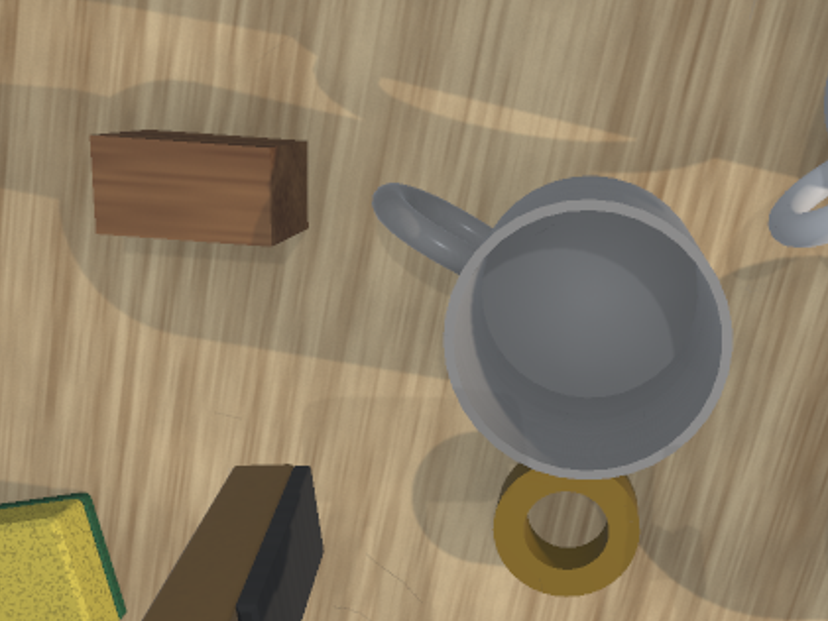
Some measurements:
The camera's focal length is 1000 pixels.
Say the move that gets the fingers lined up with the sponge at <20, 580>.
Left by 0.210 m, down by 0.174 m.
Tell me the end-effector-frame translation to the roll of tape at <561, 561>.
Left by 0.005 m, down by 0.172 m, forward by 0.219 m.
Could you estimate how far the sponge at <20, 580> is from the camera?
0.379 m.
